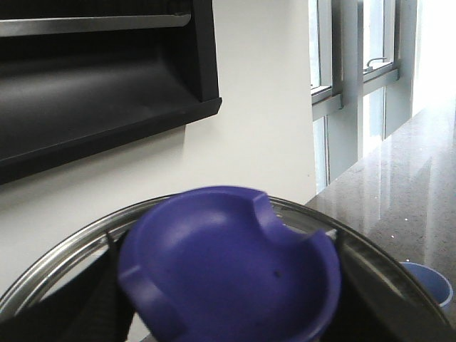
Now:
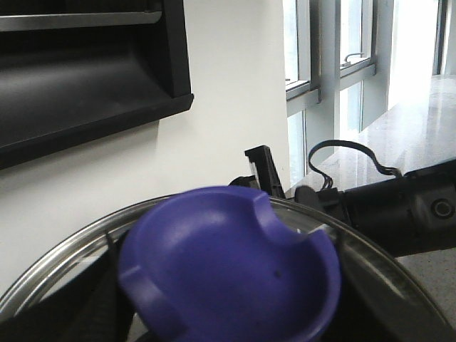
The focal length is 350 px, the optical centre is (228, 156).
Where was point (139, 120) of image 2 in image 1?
[168, 125]
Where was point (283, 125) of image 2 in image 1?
[308, 130]
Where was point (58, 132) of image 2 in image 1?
[88, 137]
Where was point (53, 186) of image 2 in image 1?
[82, 192]
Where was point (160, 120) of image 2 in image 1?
[187, 125]
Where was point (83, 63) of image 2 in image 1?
[113, 67]
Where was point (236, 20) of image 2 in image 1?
[263, 23]
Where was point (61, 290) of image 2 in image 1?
on the gripper
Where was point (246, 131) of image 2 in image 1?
[271, 136]
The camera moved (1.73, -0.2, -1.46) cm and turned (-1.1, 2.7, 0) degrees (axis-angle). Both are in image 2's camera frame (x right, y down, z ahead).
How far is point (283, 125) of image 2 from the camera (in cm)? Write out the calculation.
Match in image 1: (308, 130)
Lens distortion: small
Without the rotation = (308, 130) rotated by (1.1, -2.7, 0) degrees = (291, 124)
Parallax in x = 291 - 283 = 8 px, too small to triangulate
Depth ~ 83.0 cm
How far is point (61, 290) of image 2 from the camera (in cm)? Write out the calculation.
Match in image 1: it moves with the camera, so can't triangulate
Depth ~ 7.5 cm
